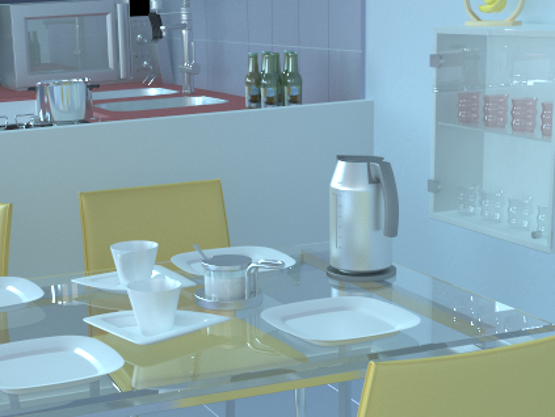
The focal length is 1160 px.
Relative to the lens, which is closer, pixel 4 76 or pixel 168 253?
pixel 168 253

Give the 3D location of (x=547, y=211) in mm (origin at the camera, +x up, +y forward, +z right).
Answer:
(-10, 2483, 547)

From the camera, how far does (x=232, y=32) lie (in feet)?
13.8

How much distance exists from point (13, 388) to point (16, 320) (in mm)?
425

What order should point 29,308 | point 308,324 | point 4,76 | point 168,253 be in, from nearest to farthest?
point 308,324, point 29,308, point 168,253, point 4,76

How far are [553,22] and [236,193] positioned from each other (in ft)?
3.23

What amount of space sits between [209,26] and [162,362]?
9.24 feet

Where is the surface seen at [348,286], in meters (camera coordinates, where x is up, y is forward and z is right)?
(-0.15, 2.18, 0.13)

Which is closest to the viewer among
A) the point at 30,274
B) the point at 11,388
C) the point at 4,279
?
the point at 11,388

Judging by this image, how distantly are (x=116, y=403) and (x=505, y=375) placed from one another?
0.56 metres

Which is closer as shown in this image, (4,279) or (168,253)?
(4,279)

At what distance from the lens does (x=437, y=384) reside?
144cm

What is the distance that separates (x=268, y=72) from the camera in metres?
3.42

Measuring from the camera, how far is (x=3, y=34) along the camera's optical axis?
4.87 m

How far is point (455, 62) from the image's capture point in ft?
8.96

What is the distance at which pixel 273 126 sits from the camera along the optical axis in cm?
328

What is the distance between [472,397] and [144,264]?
85 centimetres

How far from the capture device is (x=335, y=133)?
336 cm

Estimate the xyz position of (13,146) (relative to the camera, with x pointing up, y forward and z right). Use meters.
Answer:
(0.16, 2.97, -0.68)

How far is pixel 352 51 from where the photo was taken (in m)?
3.45

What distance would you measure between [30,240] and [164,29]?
132cm

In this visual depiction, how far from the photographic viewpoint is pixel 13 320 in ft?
6.54
